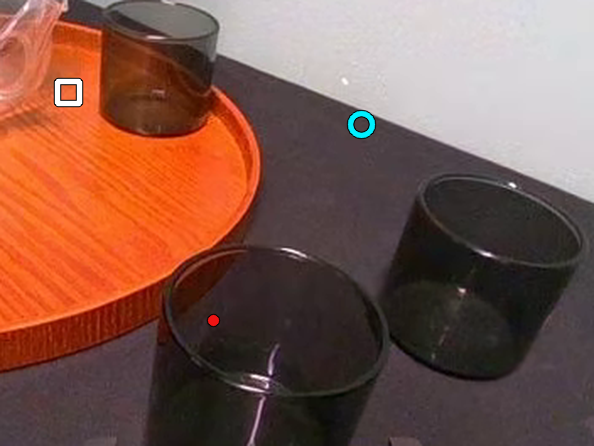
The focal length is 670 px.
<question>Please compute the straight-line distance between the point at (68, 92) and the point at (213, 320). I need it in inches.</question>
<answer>9.7</answer>
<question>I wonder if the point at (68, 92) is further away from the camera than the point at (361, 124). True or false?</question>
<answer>false</answer>
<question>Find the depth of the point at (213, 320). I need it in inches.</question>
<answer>8.9</answer>
